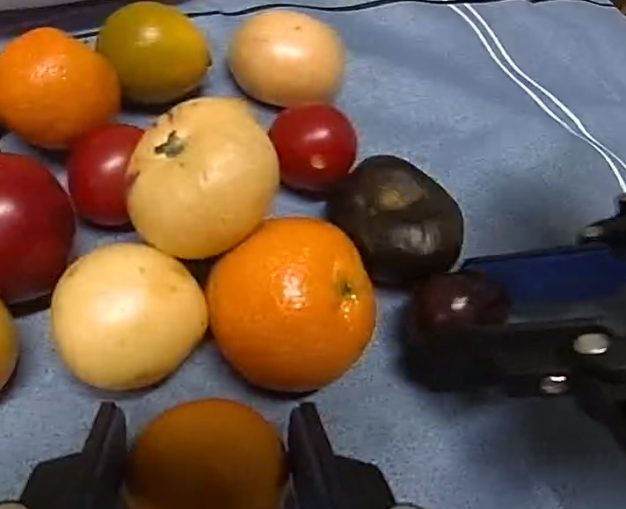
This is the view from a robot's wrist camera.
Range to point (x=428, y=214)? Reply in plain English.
It's roughly 164 millimeters from the lens.
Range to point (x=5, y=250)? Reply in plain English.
It's roughly 120 millimeters from the lens.
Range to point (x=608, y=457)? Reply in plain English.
It's roughly 168 millimeters from the lens.
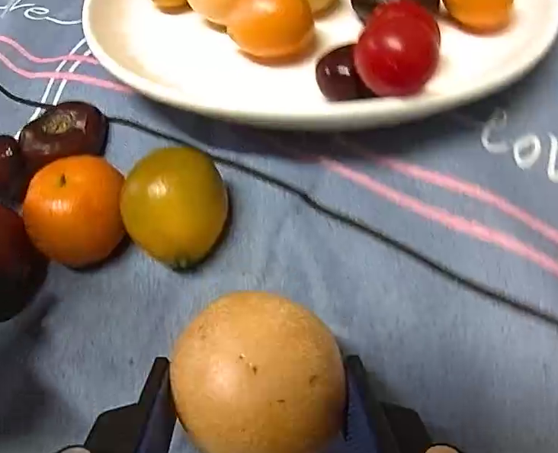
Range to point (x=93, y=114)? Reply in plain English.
It's roughly 203 millimeters from the lens.
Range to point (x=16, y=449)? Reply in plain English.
It's roughly 141 millimeters from the lens.
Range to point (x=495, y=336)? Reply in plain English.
It's roughly 138 millimeters from the lens.
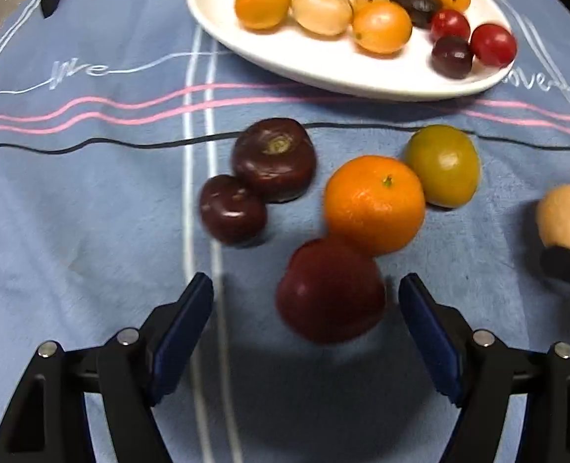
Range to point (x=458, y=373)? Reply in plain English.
It's roughly 63 millimeters from the lens.
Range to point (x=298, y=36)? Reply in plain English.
It's roughly 170 millimeters from the lens.
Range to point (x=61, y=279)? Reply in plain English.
It's roughly 129 millimeters from the lens.
